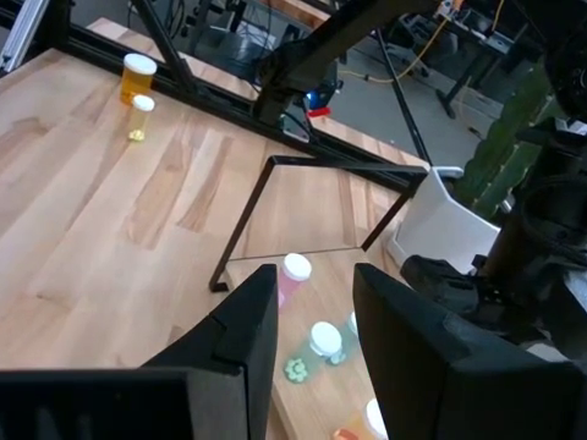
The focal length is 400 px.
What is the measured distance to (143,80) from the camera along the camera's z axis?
0.562 meters

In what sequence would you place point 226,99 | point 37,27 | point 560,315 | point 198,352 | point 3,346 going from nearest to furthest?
1. point 198,352
2. point 560,315
3. point 3,346
4. point 37,27
5. point 226,99

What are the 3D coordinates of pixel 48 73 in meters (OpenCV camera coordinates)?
(-0.355, -0.212, 0.558)

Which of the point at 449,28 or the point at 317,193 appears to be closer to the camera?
the point at 317,193

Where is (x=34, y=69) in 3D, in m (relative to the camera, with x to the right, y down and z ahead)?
(-0.370, -0.216, 0.551)

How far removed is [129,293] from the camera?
377 mm

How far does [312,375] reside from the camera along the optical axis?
0.351 metres

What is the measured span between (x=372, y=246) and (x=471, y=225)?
5.85 inches

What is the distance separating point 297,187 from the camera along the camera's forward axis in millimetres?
628

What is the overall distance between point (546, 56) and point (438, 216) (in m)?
0.259

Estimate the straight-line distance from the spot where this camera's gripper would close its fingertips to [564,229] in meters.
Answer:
0.245

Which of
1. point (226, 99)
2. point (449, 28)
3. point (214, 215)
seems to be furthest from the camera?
point (449, 28)

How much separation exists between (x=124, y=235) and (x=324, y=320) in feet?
0.757

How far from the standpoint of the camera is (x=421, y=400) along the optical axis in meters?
0.070

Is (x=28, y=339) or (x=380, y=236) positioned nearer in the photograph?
(x=28, y=339)

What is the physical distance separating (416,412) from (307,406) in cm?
28.4

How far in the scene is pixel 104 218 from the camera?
16.75 inches

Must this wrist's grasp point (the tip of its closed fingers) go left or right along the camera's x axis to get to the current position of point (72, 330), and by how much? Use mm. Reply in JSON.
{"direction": "left", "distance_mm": 196}

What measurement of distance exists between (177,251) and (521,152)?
42.3cm

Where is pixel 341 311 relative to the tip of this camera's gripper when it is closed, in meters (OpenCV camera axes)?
(0.042, 0.079, 0.310)

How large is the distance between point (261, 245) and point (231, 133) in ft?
0.792

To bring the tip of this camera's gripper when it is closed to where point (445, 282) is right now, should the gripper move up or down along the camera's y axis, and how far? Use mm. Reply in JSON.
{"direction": "down", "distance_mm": 26}

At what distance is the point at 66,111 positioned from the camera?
20.40 inches

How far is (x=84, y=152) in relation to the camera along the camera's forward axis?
48.1 cm

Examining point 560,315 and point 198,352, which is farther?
point 560,315

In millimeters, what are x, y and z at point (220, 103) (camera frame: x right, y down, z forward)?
(-124, -199, 668)

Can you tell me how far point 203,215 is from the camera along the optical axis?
0.494 m
